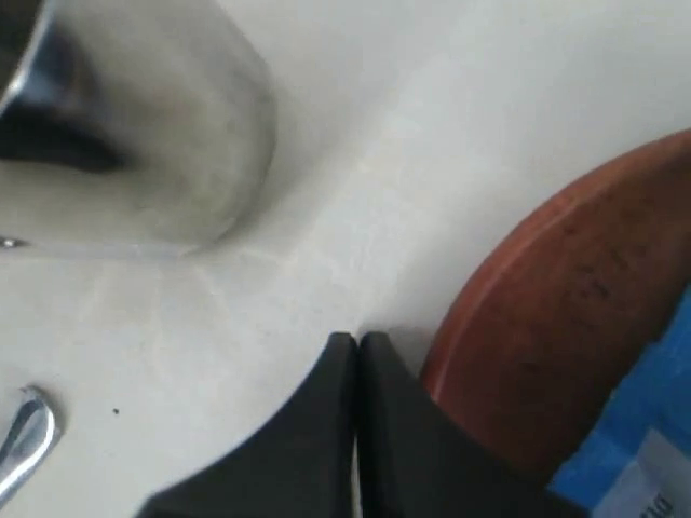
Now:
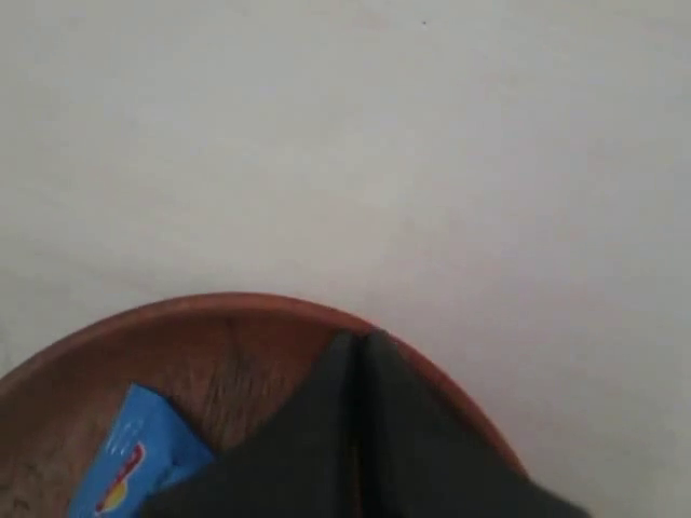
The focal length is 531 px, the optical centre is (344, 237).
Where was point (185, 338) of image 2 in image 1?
out of view
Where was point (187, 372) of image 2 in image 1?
out of view
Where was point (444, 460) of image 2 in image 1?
on the gripper
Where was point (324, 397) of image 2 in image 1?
on the gripper
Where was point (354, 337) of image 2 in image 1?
on the gripper
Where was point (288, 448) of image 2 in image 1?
on the gripper
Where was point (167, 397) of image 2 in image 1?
out of view
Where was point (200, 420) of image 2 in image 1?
out of view
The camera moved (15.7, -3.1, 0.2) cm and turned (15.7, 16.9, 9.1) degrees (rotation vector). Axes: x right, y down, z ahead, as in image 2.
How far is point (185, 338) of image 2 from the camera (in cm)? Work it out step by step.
Same point in image 1: out of view, so can't triangulate
Depth ≈ 13.2 cm
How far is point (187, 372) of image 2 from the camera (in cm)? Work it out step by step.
Same point in image 1: out of view, so can't triangulate
Depth ≈ 13.1 cm
